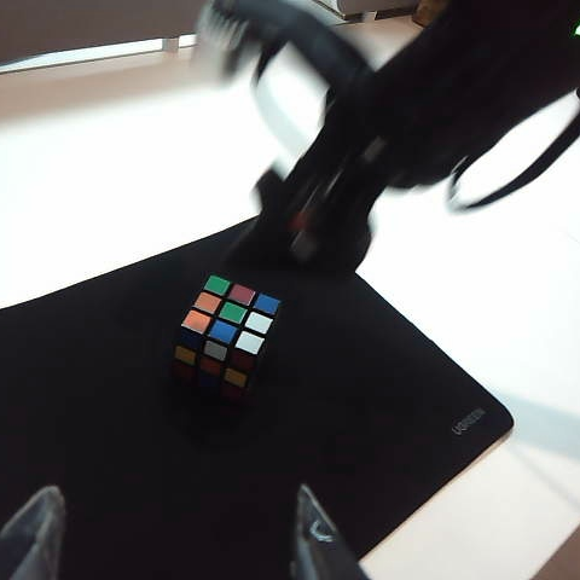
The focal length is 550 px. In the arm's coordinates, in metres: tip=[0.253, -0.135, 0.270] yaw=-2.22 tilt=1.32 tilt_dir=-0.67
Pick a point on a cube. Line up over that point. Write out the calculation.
Cube: pixel (226, 325)
Spot straight below the gripper: below the picture
Offset right in the picture: about 0.023 m
Offset up in the picture: about 0.210 m
Picture right, in the arm's axes = (cos(yaw), sin(yaw)) = (cos(-2.22), sin(-2.22)) = (-0.605, -0.797)
Picture up, in the arm's axes = (-sin(yaw), cos(yaw)) = (0.797, -0.605)
Move = offset right * picture right + offset up * picture up = 0.023 * (-0.605, -0.797) + 0.210 * (0.797, -0.605) = (0.153, -0.145) m
New position = tip + move = (0.253, -0.135) + (0.153, -0.145) = (0.406, -0.280) m
Length of the move = sqrt(0.153^2 + (-0.145)^2) = 0.211 m
Lined up before moving (within 0.02 m)? 0.211 >= 0.02, so no
